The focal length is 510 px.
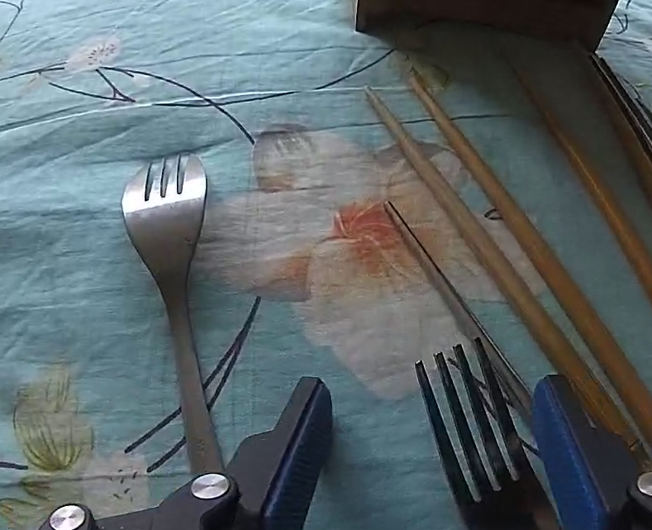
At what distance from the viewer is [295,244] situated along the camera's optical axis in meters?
0.160

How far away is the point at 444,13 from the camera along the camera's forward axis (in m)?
0.232

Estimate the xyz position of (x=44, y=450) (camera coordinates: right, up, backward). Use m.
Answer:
(-0.081, -0.050, -0.120)

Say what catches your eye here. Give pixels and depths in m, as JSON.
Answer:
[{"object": "silver fork", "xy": [173, 255], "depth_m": 0.146}, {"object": "dark fork", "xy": [492, 486], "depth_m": 0.117}, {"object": "floral tablecloth", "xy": [53, 64], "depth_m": 0.221}]

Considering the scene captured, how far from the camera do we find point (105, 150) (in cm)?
18.5

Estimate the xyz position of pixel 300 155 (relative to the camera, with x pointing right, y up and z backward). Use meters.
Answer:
(-0.010, 0.040, -0.183)

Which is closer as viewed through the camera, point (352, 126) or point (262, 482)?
point (262, 482)

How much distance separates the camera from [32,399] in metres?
0.128

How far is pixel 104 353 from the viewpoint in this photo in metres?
0.137

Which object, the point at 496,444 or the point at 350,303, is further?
the point at 350,303

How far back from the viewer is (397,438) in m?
0.126

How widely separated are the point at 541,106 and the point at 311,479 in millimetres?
186

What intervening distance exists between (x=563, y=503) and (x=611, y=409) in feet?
0.185

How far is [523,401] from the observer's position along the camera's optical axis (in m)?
0.131

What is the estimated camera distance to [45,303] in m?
0.146

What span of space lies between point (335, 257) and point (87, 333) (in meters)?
0.081

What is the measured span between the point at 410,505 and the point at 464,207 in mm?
101

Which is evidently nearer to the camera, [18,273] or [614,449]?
[614,449]
